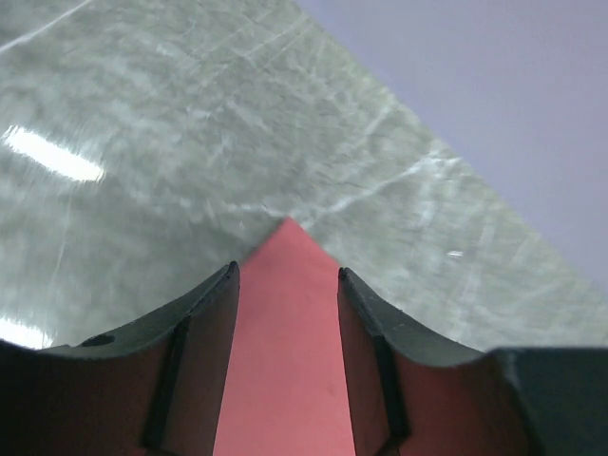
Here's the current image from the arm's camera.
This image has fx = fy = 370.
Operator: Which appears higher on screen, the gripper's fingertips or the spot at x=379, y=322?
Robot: the gripper's fingertips
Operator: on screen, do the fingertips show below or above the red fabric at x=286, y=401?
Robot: above
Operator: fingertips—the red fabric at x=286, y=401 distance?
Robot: 22.6 cm
